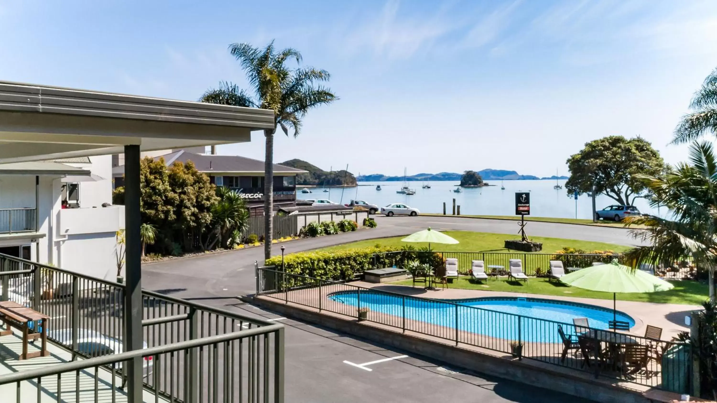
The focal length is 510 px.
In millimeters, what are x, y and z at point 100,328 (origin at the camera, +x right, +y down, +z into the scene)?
(-3471, 1702, 6875)

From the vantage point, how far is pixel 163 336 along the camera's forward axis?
14.4m

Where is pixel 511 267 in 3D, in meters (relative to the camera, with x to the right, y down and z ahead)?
(7.63, 3.31, 25.50)

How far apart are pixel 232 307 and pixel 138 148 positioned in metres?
14.9

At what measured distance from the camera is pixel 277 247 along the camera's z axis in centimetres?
3431

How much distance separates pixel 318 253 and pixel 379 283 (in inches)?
128

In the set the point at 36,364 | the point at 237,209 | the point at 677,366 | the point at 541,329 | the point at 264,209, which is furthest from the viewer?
the point at 237,209

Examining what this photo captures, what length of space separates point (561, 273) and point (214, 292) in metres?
16.6

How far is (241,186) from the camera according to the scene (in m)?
48.4

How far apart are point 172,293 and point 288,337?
827 centimetres

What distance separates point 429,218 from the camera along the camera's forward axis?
170 ft

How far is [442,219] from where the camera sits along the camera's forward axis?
5059 centimetres

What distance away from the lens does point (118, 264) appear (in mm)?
25781

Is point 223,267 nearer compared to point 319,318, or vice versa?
point 319,318

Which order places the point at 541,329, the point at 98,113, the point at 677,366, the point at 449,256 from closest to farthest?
the point at 98,113 → the point at 677,366 → the point at 541,329 → the point at 449,256

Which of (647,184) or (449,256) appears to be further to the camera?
(449,256)

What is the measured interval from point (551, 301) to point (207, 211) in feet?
72.1

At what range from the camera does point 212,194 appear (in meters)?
33.6

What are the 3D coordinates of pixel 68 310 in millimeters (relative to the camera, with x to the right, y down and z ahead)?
(-4673, 1752, 8242)

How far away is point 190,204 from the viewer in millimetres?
31828

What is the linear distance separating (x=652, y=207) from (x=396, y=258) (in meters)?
15.1

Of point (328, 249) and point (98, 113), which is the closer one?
point (98, 113)

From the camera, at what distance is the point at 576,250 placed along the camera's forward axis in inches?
1096
